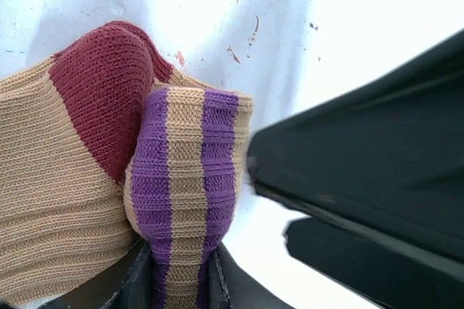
Q1. side-to-side offset of the sock at pixel (x=22, y=156) from fingertips
A. 5 centimetres left
B. 5 centimetres right
A1. A

